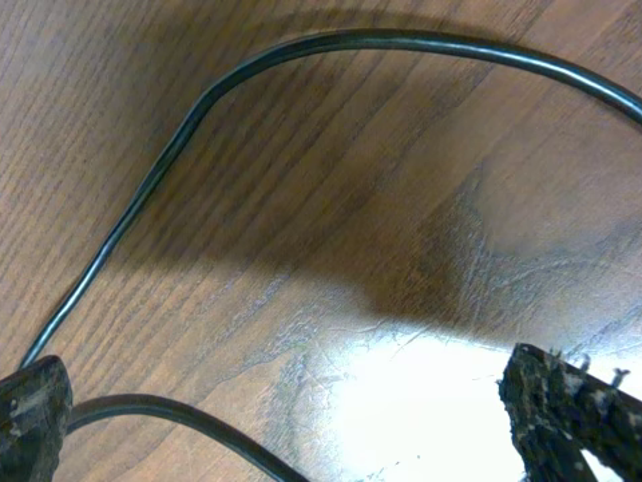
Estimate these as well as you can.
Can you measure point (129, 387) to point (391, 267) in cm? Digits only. 10.5
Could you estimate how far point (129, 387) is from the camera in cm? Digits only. 15.4
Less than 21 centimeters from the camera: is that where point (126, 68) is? Yes.
